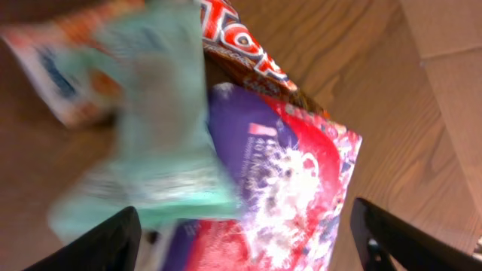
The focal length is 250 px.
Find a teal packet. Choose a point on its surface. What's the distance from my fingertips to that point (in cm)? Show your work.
Where the fingertips would meet: pixel (238, 224), depth ≈ 9.5 cm
Teal packet: pixel (163, 176), depth ≈ 13.5 cm
Forward = object depth - fingertip depth = 13.5 - 9.5 = 4.0 cm
Right of the fingertips ≈ -4.2 cm
Down from the fingertips ≈ -1.2 cm
Distance = √(forward² + right² + down²) = √(4.0² + (-4.2)² + (-1.2)²) = 5.9 cm
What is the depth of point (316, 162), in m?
0.166
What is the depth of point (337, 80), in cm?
27.1
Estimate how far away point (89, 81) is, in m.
0.136
